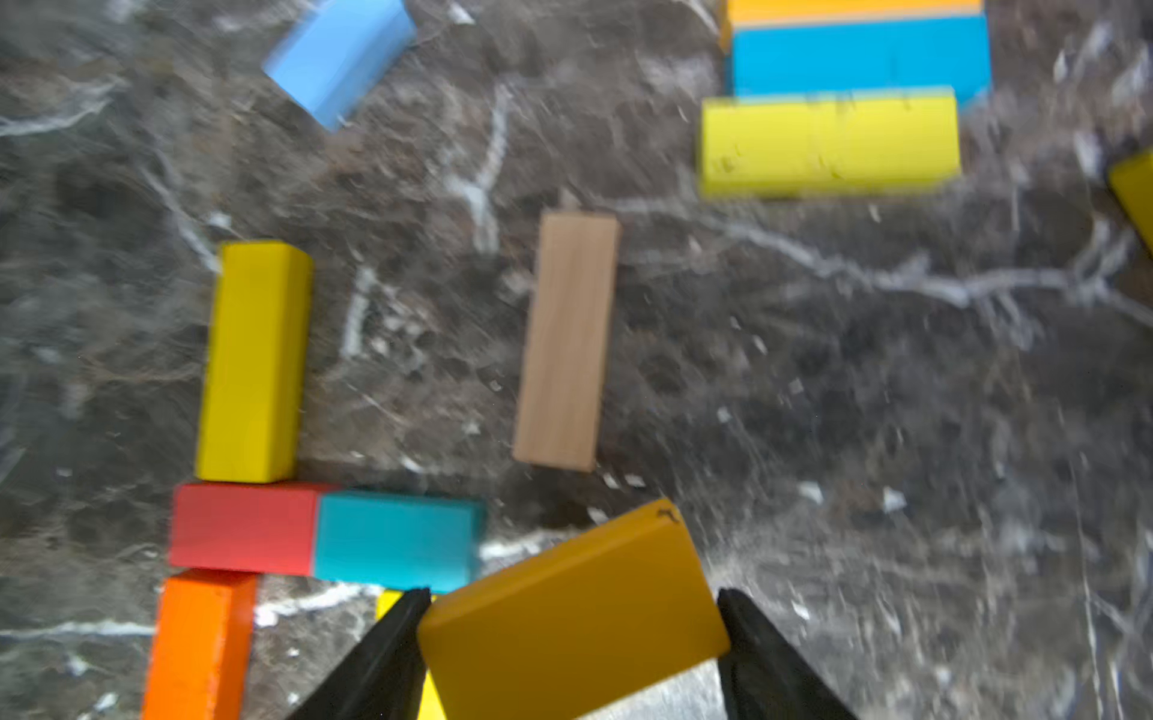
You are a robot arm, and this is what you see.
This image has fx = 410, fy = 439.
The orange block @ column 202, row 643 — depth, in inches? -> 6.0
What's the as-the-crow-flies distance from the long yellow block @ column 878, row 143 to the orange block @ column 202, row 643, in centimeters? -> 30.7
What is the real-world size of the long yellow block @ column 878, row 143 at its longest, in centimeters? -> 9.1
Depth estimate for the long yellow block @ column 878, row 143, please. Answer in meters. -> 0.148
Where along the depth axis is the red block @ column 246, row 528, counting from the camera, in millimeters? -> 155
